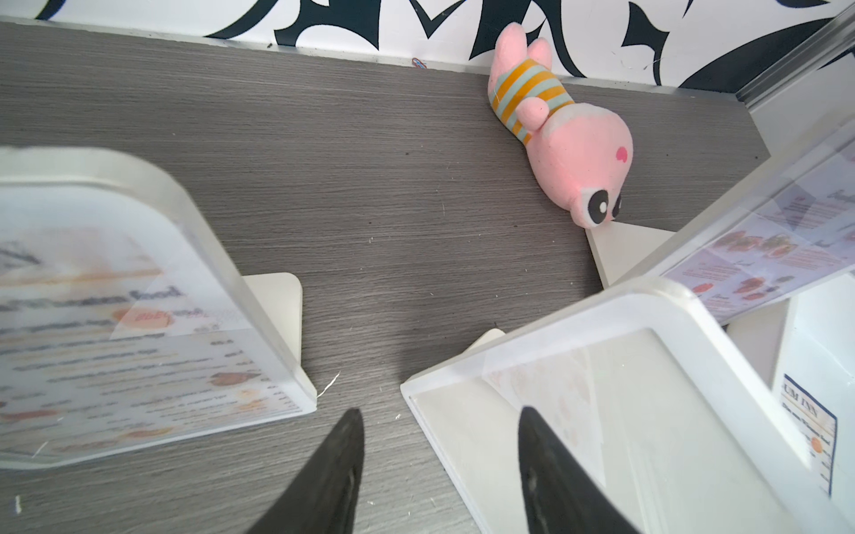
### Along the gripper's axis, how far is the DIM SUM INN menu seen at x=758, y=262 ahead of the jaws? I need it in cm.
15.2cm.

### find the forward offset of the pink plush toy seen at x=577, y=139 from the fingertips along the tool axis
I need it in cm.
23.2cm.

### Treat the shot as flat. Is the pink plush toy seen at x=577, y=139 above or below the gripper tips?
Above.

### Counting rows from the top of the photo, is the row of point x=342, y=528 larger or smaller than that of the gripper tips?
Larger.

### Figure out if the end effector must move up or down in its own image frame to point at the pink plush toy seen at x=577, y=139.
Up.

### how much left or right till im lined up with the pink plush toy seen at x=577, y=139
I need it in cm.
Right by 13.2cm.

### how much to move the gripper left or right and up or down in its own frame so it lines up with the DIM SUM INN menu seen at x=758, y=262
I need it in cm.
Right by 26.2cm and down by 2.5cm.

